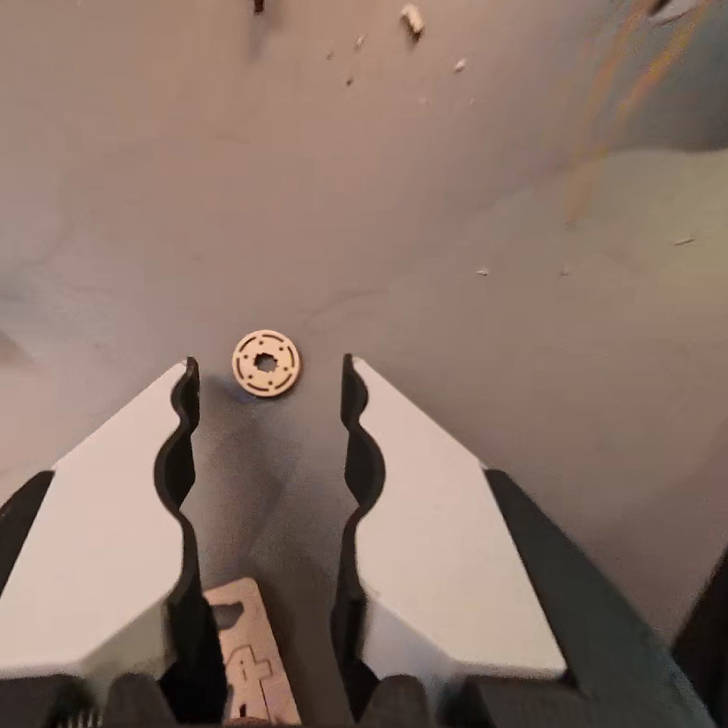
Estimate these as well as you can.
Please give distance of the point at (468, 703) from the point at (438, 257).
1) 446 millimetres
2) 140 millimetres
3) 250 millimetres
2)
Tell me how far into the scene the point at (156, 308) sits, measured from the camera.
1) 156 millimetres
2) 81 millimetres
1)
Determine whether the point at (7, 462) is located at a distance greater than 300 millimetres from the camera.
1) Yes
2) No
2)
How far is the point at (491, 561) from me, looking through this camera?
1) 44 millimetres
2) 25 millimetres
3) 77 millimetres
3)
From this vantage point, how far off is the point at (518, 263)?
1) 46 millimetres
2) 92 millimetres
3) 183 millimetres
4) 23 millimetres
3)
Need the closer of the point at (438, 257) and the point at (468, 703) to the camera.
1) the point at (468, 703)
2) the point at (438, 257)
1)
